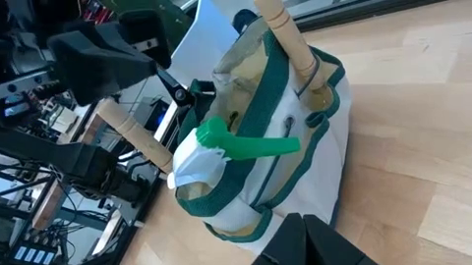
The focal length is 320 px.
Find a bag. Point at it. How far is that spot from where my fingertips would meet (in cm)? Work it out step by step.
Where the fingertips would meet: at (306, 229), depth ≈ 10.9 cm
Bag: at (270, 186), depth ≈ 24.1 cm
Ahead = object depth - fingertip depth = 24.1 - 10.9 = 13.2 cm
Right of the fingertips ≈ -1.4 cm
Down from the fingertips ≈ -0.9 cm
Distance = √(ahead² + right² + down²) = √(13.2² + (-1.4)² + (-0.9)²) = 13.3 cm
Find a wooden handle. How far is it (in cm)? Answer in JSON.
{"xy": [274, 14], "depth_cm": 22.2}
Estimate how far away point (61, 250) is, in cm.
178.4
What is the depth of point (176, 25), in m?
0.476
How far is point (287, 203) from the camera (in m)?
0.248
